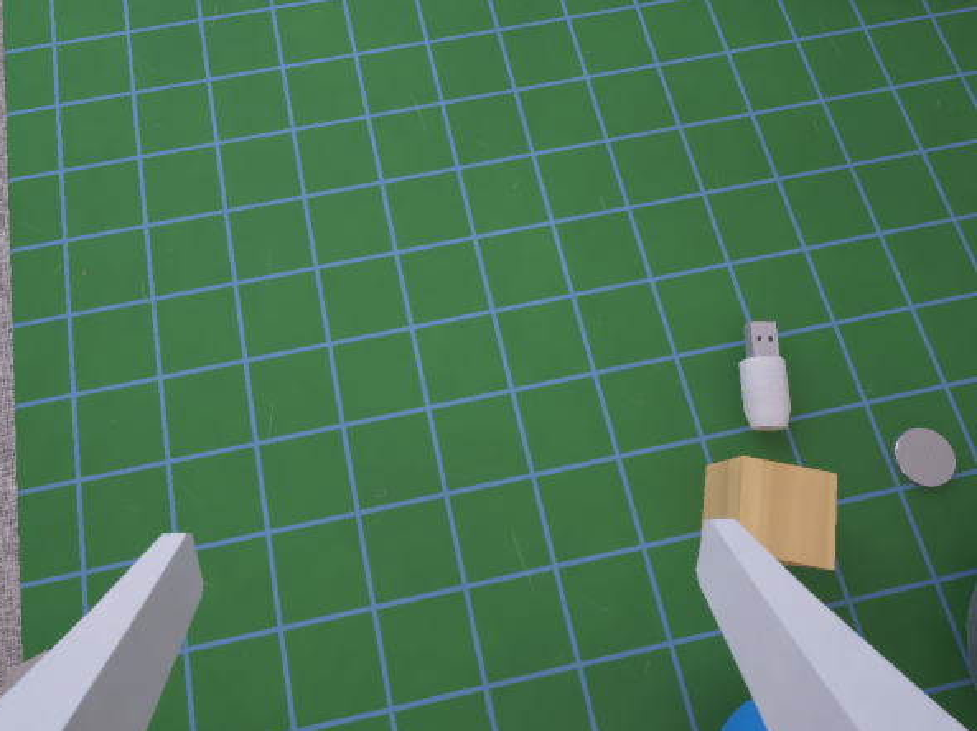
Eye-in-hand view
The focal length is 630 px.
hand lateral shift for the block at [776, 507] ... right 8.8 centimeters
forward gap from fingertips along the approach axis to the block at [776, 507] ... 5.6 centimeters
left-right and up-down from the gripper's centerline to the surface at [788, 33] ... right 13.2 centimeters, up 8.6 centimeters
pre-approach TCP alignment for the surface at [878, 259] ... right 14.8 centimeters, up 1.4 centimeters
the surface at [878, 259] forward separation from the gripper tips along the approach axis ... 12.7 centimeters
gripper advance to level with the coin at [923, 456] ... 8.3 centimeters
